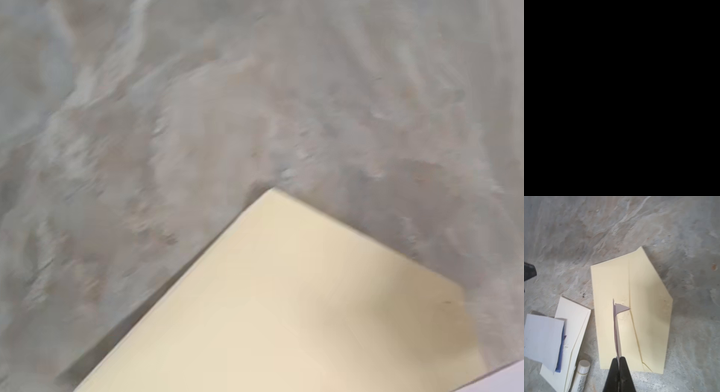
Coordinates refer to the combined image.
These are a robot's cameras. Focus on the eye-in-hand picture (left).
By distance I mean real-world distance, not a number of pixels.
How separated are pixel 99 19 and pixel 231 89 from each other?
2.51 inches

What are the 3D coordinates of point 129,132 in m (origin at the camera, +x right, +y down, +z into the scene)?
(-0.056, -0.024, 0.254)

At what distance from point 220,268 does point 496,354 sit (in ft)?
0.65

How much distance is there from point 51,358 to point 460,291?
0.766ft

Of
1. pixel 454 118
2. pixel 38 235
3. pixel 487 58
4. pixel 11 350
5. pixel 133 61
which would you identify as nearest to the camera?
pixel 11 350

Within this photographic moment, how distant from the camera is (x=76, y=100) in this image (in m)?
0.25

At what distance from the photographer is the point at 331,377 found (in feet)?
0.80

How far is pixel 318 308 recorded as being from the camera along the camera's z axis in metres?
0.26

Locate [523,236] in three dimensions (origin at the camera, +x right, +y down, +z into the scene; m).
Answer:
(0.205, 0.028, 0.363)

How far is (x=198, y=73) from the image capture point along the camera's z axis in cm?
28.3

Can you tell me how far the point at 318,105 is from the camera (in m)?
0.31

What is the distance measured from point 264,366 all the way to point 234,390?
1.8 cm

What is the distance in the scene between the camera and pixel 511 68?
17.29 inches

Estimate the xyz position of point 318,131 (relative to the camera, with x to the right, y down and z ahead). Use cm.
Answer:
(3.5, -3.4, 30.6)

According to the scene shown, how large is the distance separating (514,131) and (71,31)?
328 mm

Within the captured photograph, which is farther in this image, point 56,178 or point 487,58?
point 487,58

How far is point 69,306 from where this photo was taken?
0.698 ft

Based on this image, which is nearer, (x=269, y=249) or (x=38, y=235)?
(x=38, y=235)

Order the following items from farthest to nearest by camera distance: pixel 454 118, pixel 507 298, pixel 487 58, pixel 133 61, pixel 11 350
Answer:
pixel 487 58 → pixel 454 118 → pixel 507 298 → pixel 133 61 → pixel 11 350

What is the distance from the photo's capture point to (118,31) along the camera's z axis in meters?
0.27

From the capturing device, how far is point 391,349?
0.868 ft

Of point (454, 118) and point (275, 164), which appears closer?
point (275, 164)

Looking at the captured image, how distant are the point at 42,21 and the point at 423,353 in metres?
0.24
